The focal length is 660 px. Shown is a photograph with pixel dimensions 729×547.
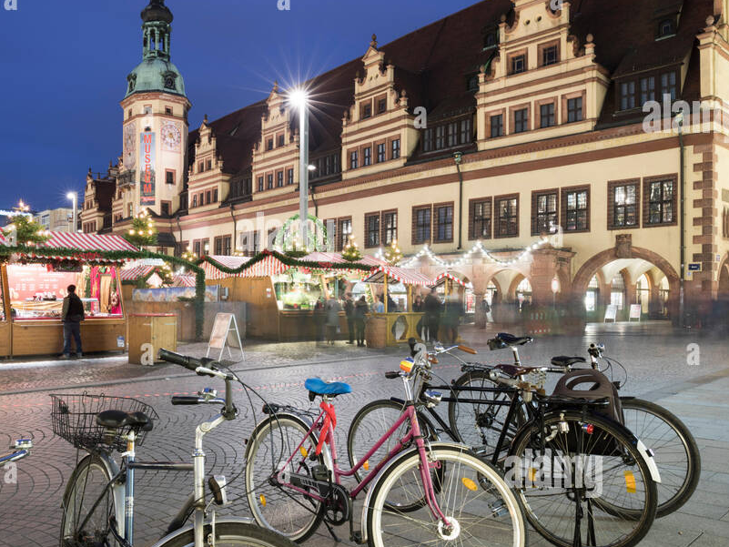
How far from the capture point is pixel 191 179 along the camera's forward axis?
5522 centimetres

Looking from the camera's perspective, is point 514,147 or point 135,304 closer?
point 135,304

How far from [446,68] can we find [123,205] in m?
36.3

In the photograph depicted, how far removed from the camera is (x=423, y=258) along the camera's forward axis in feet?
120

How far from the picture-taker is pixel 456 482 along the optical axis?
341 centimetres

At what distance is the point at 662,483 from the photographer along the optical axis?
5179mm

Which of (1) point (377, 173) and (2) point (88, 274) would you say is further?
(1) point (377, 173)

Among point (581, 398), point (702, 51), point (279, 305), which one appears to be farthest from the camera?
point (702, 51)

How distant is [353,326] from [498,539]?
54.1 feet

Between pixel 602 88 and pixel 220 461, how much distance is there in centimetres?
2994

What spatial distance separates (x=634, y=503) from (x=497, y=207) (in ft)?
101

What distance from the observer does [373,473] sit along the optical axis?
3.96 meters

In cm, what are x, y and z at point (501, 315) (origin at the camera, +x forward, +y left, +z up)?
(2789, -551, -171)

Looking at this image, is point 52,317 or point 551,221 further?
point 551,221

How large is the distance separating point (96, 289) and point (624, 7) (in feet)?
95.1

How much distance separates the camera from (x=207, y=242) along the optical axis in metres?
53.7

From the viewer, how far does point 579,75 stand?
31.5 metres

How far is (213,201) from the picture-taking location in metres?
53.2

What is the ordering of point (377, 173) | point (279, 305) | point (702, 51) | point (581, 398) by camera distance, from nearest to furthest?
1. point (581, 398)
2. point (279, 305)
3. point (702, 51)
4. point (377, 173)

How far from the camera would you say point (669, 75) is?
97.7 feet

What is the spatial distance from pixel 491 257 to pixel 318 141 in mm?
19269

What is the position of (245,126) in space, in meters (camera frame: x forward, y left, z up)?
(57.45, 10.52, 12.87)

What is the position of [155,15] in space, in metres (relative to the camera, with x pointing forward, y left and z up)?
(58.46, 19.00, 23.46)
